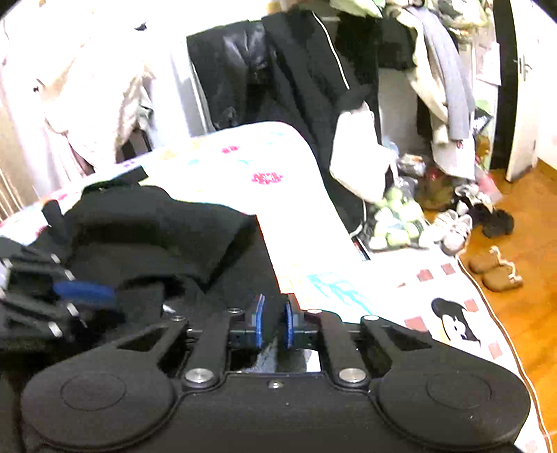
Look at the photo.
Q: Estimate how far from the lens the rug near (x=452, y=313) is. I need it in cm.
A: Roughly 69.9 cm
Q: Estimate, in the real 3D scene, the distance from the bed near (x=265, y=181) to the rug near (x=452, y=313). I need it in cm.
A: Roughly 77.3 cm
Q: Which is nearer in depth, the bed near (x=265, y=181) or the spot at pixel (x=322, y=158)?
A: The bed near (x=265, y=181)
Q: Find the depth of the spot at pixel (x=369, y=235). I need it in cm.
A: Roughly 97.7 cm
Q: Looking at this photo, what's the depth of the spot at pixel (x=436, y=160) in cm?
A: Roughly 109.3 cm
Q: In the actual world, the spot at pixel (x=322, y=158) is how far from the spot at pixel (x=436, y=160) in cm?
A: Roughly 72.0 cm
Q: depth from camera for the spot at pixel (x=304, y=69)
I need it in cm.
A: Roughly 74.9 cm
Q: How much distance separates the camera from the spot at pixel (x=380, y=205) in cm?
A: Roughly 98.5 cm
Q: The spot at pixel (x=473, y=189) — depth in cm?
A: Roughly 110.8 cm
